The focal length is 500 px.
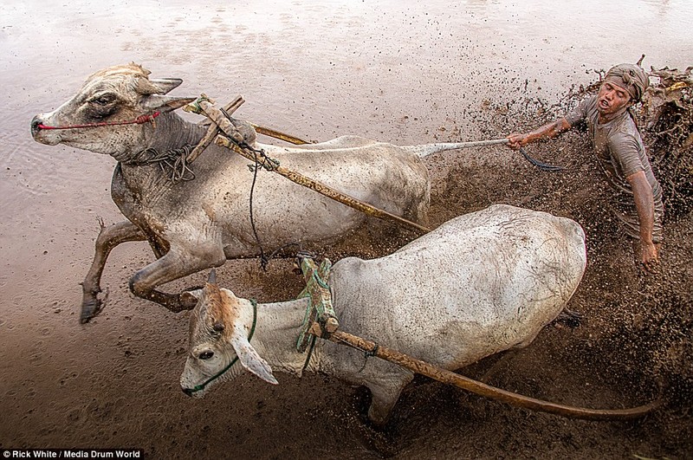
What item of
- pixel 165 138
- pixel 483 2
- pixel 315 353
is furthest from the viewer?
pixel 483 2

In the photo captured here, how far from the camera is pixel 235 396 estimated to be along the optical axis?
13.7 ft

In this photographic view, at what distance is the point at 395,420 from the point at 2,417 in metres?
3.22

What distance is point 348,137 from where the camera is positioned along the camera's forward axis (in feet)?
16.0

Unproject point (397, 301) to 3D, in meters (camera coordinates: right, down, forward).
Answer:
(0.34, 0.48, 3.36)

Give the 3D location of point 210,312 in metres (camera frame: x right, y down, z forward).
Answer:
(-0.82, 0.50, 3.03)

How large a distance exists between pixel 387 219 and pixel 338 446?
5.97 ft

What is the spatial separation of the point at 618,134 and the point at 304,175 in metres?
2.67

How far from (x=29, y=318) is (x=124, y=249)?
125 centimetres

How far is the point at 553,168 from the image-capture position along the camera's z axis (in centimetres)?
467

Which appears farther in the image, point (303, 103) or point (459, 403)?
point (303, 103)

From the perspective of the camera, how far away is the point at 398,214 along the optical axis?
4547 mm

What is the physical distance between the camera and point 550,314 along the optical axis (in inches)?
139

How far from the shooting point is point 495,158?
698cm

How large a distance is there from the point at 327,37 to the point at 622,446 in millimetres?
9880

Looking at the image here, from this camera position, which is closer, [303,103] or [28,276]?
[28,276]

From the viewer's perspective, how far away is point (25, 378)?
4426 millimetres

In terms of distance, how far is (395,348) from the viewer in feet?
11.1

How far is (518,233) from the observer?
344 cm

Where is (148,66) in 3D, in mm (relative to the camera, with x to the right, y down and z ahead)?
(-3943, -3261, 9953)

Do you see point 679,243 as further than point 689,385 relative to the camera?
Yes

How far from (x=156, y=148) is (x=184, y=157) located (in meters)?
0.24

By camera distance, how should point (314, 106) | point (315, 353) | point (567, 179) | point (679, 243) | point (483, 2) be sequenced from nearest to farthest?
point (315, 353) < point (679, 243) < point (567, 179) < point (314, 106) < point (483, 2)
